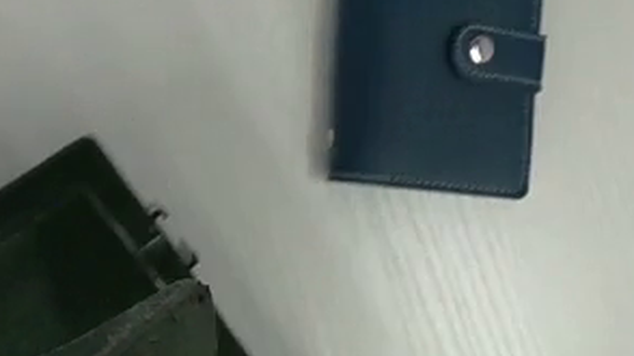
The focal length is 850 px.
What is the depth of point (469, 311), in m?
0.330
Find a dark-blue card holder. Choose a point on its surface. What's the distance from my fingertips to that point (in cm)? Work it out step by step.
Where the fingertips would meet: at (424, 300), depth ≈ 14.9 cm
Dark-blue card holder: at (438, 7), depth ≈ 30.4 cm
Forward = object depth − fingertip depth = 30.4 − 14.9 = 15.5 cm
Right of the fingertips ≈ 0.6 cm
Down from the fingertips ≈ -8.5 cm
Straight-line distance = √(forward² + right² + down²) = √(15.5² + 0.6² + (-8.5)²) = 17.7 cm
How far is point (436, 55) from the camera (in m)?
0.305
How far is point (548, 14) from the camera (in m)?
0.337
